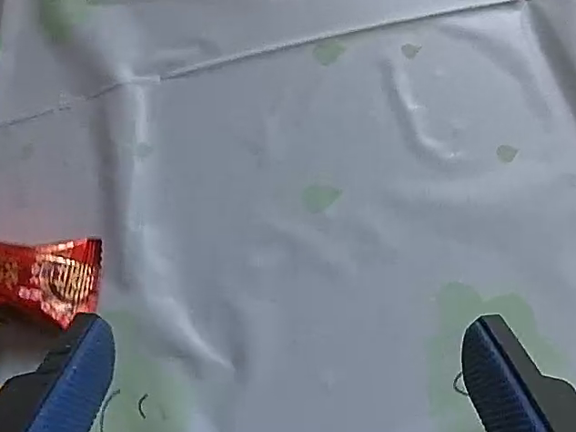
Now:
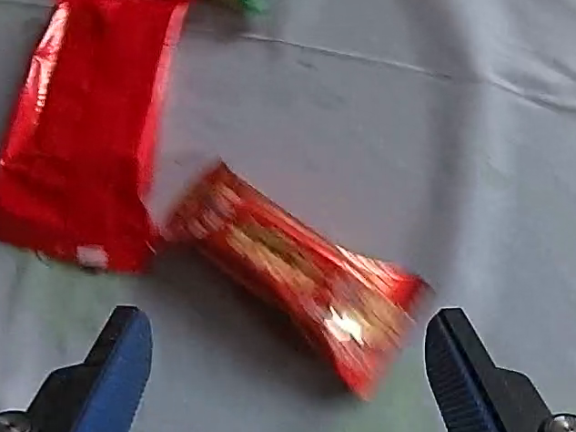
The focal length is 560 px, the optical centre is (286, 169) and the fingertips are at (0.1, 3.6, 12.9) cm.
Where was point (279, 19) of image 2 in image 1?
out of view
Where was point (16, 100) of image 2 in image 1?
out of view
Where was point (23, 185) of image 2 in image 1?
out of view
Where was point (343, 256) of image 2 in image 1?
[42, 253]
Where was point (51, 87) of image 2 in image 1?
out of view
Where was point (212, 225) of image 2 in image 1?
out of view
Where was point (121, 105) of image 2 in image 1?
out of view
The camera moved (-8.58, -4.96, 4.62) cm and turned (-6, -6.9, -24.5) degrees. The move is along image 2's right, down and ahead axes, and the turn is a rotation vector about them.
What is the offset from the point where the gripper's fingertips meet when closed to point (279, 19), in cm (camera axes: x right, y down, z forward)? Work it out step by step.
Same point in image 1: out of view, so can't triangulate
Depth by eye ~ 20.6 cm
Right of the camera ~ -0.2 cm
Down from the camera ~ -5.7 cm
Offset = (right, down, depth) - fingertips = (-0.2, -5.7, 20.6) - (0.1, 3.6, 12.9) = (-0.3, -9.3, 7.7) cm
Would closing now pinch that exact spot? no
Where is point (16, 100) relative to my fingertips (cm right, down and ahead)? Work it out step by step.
Same point in image 1: out of view, so can't triangulate
Depth by eye ~ 18.5 cm
Right of the camera ~ -9.8 cm
Down from the camera ~ -2.5 cm
Offset = (right, down, depth) - fingertips = (-9.8, -2.5, 18.5) - (0.1, 3.6, 12.9) = (-9.9, -6.1, 5.6) cm
Would closing now pinch that exact spot? no
